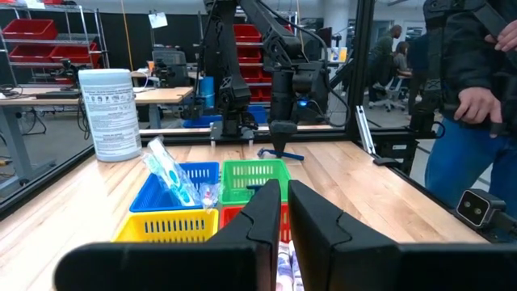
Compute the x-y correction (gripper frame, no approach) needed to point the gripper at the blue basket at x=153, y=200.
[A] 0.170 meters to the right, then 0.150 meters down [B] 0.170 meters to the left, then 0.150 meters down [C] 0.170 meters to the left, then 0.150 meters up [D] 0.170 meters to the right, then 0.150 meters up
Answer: B
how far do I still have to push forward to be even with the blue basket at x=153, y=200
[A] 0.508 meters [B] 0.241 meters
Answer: B
